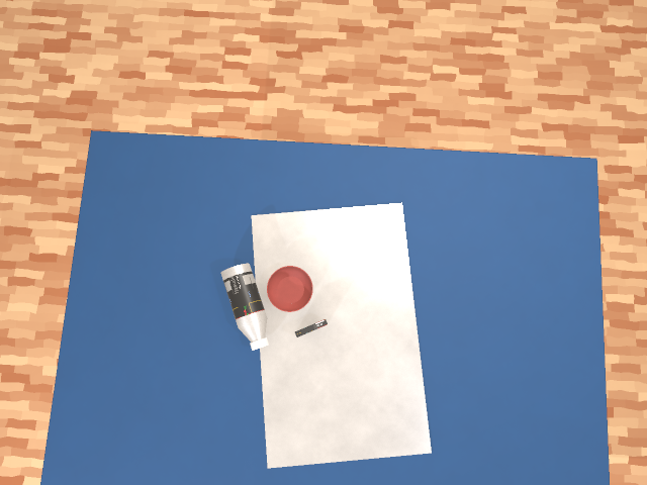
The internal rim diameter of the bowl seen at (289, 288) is 78 millimetres.
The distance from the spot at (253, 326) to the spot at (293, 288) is 104 millimetres.
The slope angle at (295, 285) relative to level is 1 degree.
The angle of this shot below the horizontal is 80 degrees.
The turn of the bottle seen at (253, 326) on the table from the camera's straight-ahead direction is 20 degrees.
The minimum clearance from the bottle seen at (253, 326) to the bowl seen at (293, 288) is 13 millimetres.
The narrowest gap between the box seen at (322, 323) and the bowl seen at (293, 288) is 32 millimetres.
